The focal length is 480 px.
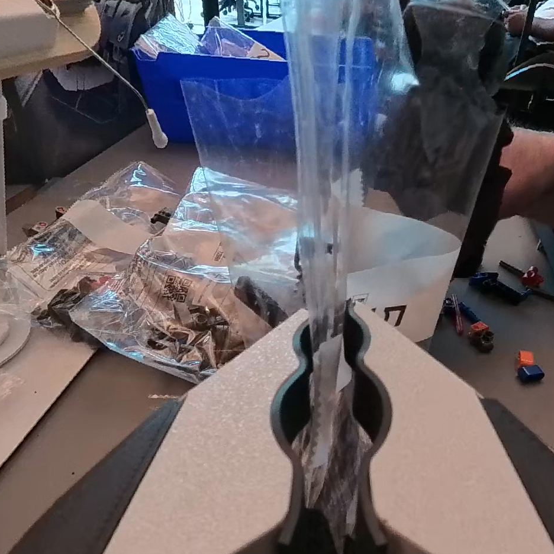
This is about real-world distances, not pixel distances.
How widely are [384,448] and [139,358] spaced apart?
23.6 cm

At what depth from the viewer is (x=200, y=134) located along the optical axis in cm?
48.1

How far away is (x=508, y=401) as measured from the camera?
274 millimetres

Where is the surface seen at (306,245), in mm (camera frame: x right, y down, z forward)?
(8, -6, 113)

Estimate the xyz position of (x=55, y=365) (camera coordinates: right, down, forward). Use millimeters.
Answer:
(-135, 58, 309)

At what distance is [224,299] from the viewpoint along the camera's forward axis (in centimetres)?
31.2

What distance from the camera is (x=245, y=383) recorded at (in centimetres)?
9.9

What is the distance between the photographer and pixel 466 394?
9.0 cm

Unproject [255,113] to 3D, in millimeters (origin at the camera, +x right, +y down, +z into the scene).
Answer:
(-14, -139, 461)

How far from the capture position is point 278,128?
459mm

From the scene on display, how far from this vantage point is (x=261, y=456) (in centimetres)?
7.9

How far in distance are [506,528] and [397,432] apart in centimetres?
2.5

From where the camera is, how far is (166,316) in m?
0.303

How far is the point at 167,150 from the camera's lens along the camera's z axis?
656 millimetres
